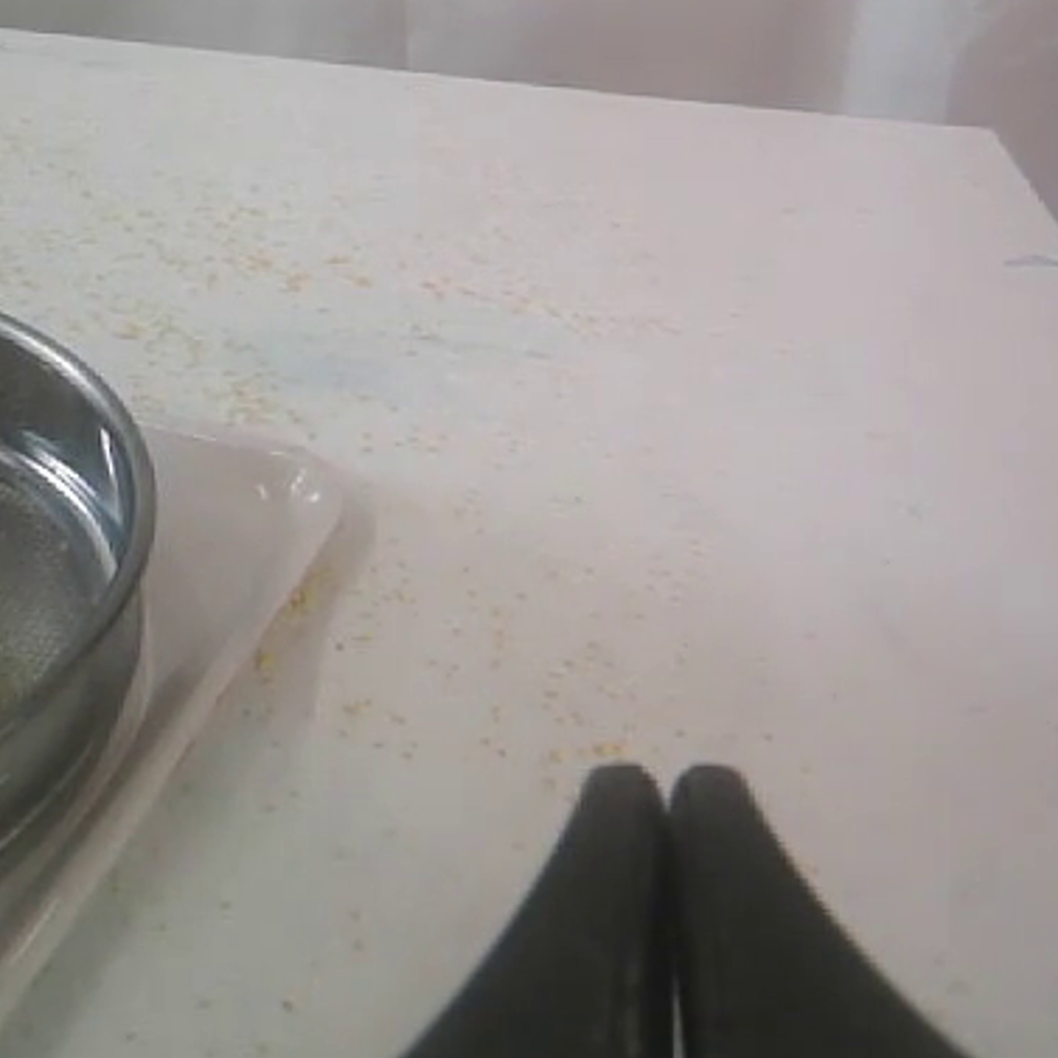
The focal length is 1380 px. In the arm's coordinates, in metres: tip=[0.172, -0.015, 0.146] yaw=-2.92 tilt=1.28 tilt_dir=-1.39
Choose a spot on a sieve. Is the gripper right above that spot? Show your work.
Sieve: at (77, 467)
Spot straight below the gripper: below the picture
Error right in the picture ≈ -0.129 m
Error up in the picture ≈ 0.226 m
Picture right, in the arm's axes = (cos(yaw), sin(yaw)) = (cos(-2.92), sin(-2.92)) = (-0.976, -0.220)
Picture up, in the arm's axes = (-sin(yaw), cos(yaw)) = (0.220, -0.976)
Move = error right · picture right + error up · picture up = -0.129 · (-0.976, -0.220) + 0.226 · (0.220, -0.976) = (0.176, -0.192) m
New position = tip + move = (0.172, -0.015) + (0.176, -0.192) = (0.348, -0.207) m
Length of the move = √(0.176² + (-0.192)²) = 0.260 m
Lined up (within 0.02 m)? 0.260 ≥ 0.02, so no
